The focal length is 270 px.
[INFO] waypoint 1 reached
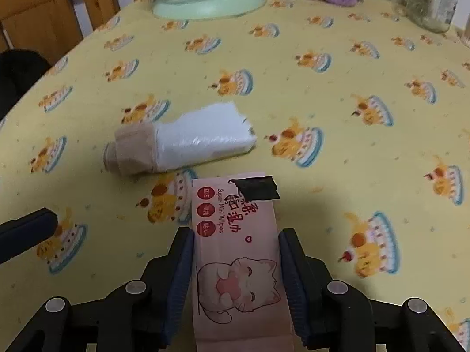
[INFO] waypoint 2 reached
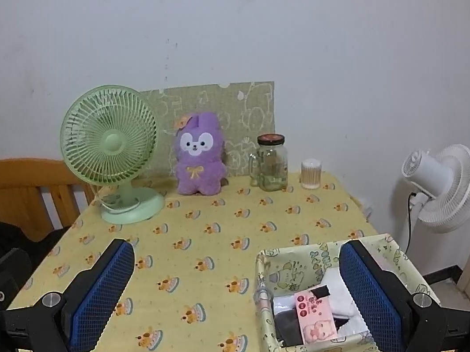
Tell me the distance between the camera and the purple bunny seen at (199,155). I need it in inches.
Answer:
about 27.6 inches
